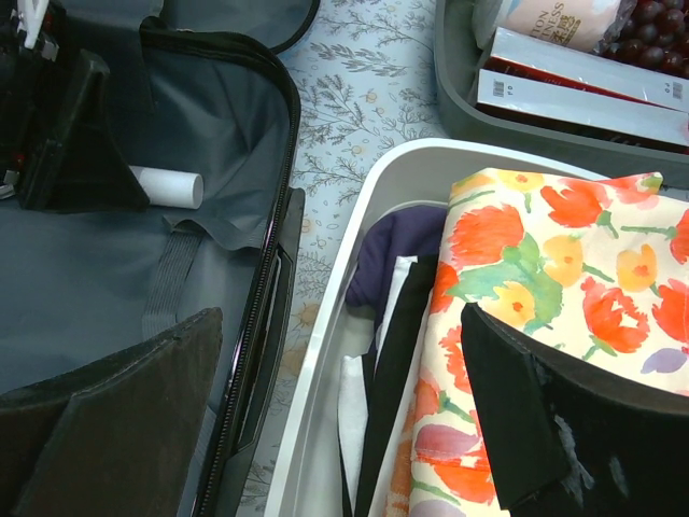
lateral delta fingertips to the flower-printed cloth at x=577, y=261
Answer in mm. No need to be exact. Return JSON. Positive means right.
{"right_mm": 134}
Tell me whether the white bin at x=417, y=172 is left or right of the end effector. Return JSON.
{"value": "right"}
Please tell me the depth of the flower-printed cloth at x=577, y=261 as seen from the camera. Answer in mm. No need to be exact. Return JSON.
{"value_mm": 241}
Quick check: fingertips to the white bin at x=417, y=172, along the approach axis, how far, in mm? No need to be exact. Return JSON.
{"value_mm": 193}
